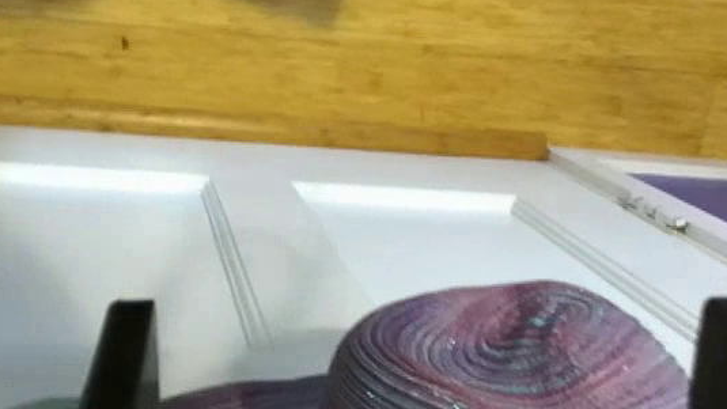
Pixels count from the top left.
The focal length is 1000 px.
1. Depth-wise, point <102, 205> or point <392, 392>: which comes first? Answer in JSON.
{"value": "point <392, 392>"}
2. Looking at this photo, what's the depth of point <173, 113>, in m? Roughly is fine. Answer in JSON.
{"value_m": 1.48}
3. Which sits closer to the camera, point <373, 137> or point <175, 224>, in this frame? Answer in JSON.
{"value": "point <175, 224>"}
